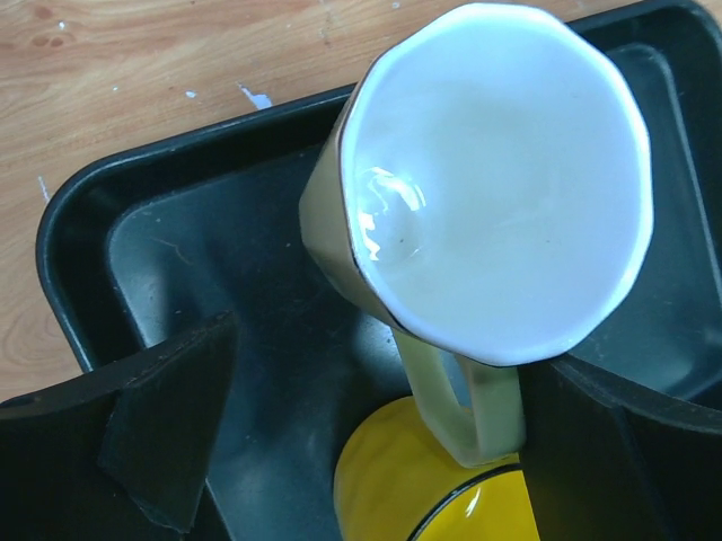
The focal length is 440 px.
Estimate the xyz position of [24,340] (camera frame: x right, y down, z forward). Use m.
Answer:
(-0.134, 0.026, 0.170)

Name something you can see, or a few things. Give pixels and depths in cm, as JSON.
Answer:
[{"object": "yellow cup", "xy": [436, 490], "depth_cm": 13.1}, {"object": "pale cup", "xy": [496, 180], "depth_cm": 12.1}]

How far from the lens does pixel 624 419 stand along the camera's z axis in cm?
7.5

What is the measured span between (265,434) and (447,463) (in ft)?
0.304

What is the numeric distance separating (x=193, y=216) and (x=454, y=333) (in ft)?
0.433

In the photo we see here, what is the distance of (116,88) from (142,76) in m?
0.011

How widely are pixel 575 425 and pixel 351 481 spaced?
11.0 centimetres

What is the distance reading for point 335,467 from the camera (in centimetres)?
20.7

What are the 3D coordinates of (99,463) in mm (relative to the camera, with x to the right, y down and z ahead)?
(-46, 32, 74)

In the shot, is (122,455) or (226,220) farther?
(226,220)

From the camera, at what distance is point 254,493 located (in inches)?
7.74

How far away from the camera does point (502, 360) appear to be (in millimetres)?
100

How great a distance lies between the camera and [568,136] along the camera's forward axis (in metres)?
0.108

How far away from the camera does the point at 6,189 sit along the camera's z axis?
0.545 ft

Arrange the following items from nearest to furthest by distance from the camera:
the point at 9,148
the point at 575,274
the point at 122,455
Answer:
the point at 122,455 < the point at 575,274 < the point at 9,148

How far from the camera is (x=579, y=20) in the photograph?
0.208 m

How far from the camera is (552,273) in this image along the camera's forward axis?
111 millimetres

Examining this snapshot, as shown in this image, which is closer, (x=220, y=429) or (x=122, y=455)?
(x=122, y=455)
